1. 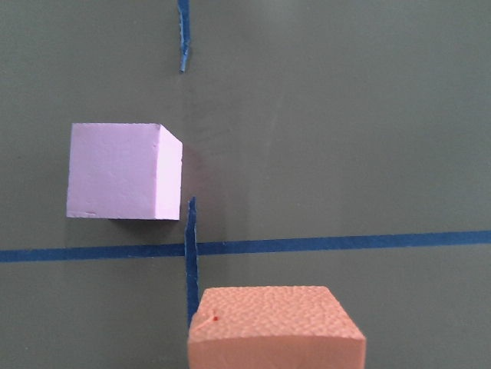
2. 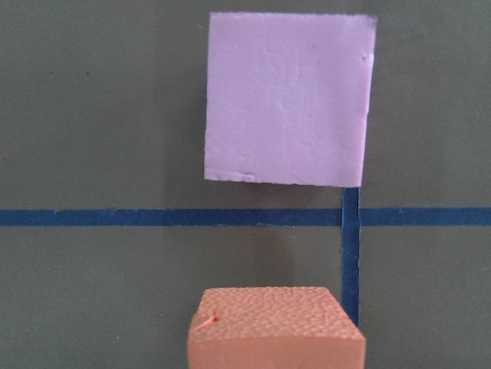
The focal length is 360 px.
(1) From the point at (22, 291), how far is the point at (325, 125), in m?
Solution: About 0.197 meters.
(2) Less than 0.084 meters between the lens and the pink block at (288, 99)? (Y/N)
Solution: N
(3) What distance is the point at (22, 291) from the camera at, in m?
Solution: Maybe 0.209 meters.
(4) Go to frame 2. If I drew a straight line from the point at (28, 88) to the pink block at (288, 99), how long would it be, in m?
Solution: Approximately 0.153 meters.
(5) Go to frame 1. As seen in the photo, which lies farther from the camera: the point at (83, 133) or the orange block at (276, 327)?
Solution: The point at (83, 133) is further away.
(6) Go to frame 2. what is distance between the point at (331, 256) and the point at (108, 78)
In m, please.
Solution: About 0.155 meters apart.
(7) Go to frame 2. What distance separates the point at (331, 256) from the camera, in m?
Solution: Roughly 0.195 meters from the viewpoint.
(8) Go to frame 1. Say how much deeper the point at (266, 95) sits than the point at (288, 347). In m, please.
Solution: Approximately 0.172 meters.
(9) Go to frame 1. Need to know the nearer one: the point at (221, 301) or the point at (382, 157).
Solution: The point at (221, 301) is nearer the lens.
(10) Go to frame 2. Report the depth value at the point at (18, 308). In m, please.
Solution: Around 0.210 meters.
